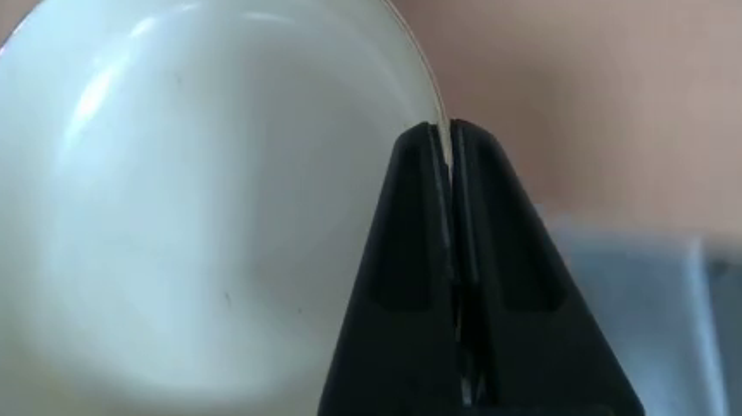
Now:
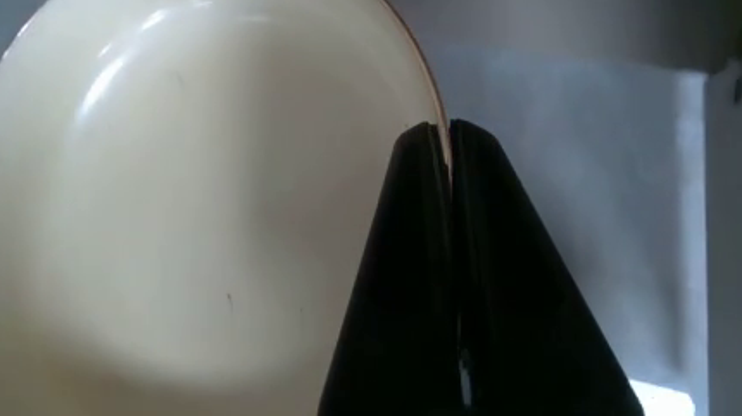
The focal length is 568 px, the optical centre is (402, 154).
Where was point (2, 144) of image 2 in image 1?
moved
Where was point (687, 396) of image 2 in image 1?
out of view
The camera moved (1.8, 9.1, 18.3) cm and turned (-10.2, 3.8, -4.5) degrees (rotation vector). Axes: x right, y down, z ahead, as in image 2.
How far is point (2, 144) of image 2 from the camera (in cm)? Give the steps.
Match in image 1: it moved, so can't triangulate
Depth by eye ≈ 15.6 cm
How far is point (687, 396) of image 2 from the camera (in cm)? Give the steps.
Match in image 1: out of view, so can't triangulate
Depth by eye ≈ 68.9 cm
